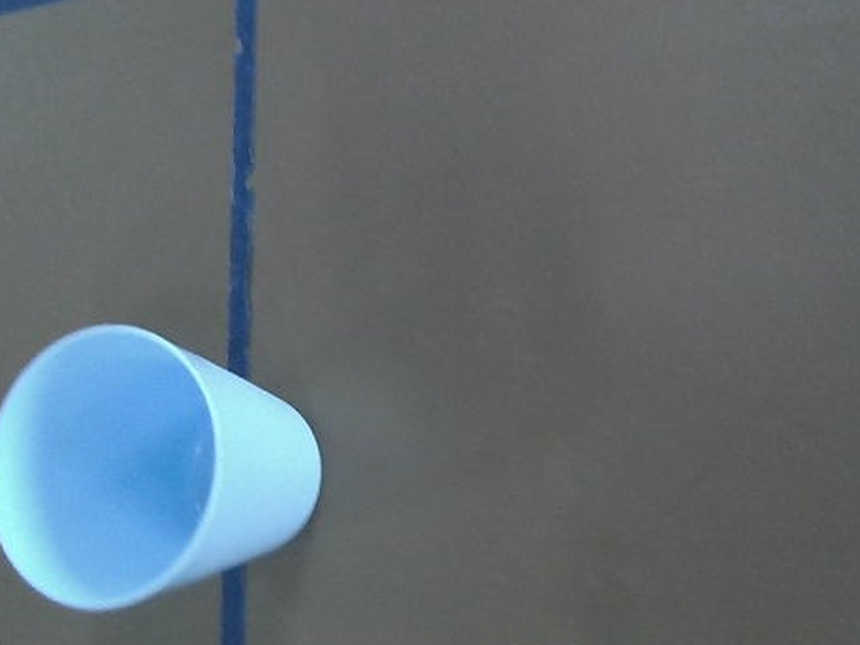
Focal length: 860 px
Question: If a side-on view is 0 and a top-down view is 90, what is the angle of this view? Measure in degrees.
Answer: 68

